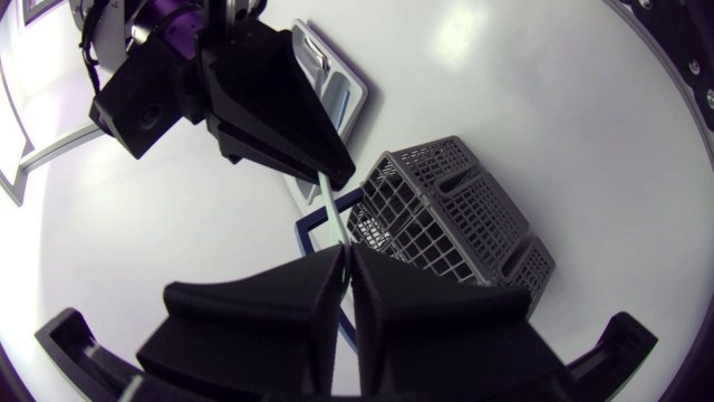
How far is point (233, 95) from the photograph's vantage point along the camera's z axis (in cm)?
10.2

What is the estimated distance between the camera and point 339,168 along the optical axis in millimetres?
122

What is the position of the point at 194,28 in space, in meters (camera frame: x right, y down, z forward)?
(-0.098, -0.099, 0.119)

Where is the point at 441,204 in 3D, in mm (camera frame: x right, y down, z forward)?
(84, 20, 213)

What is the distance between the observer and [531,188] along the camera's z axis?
0.731 ft

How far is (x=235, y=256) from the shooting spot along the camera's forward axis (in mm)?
745

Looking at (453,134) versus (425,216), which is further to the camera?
(453,134)

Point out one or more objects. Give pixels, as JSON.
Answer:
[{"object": "grey mesh cutlery basket", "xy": [446, 218]}]

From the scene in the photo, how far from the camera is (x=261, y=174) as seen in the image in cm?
94.8

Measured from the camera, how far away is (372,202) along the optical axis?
0.884 ft

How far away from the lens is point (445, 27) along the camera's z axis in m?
0.246

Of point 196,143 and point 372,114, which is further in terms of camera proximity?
point 196,143

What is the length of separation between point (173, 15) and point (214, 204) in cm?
81.3

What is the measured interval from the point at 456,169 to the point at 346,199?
125 millimetres

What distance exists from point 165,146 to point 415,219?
3.559 ft

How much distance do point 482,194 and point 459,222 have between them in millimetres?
59

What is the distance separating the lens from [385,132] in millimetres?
400

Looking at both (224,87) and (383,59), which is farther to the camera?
(383,59)
